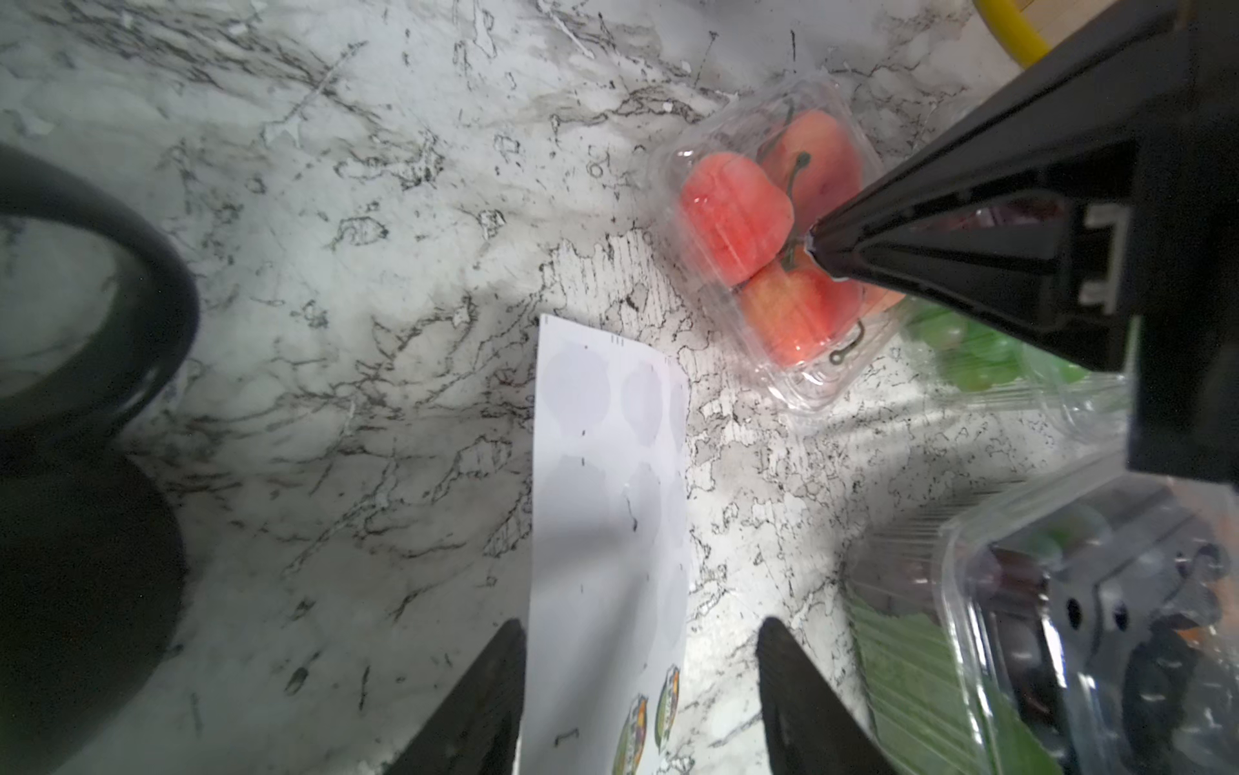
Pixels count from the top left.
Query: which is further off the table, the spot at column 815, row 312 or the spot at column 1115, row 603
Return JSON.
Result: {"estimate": "spot at column 1115, row 603"}
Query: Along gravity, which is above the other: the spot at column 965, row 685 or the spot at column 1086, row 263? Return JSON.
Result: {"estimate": "spot at column 1086, row 263"}
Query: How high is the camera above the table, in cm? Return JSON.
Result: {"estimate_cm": 14}
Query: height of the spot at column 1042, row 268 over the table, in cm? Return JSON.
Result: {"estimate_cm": 9}
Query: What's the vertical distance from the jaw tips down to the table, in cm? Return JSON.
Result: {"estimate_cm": 5}
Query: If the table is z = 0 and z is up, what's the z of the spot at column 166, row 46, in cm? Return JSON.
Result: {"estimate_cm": 0}
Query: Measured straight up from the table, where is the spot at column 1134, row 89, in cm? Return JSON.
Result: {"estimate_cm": 11}
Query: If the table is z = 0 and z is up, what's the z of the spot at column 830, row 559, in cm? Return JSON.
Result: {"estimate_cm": 0}
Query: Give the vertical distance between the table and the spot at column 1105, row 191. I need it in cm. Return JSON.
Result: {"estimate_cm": 10}
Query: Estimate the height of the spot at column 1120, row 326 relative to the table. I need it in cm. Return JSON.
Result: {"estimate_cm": 10}
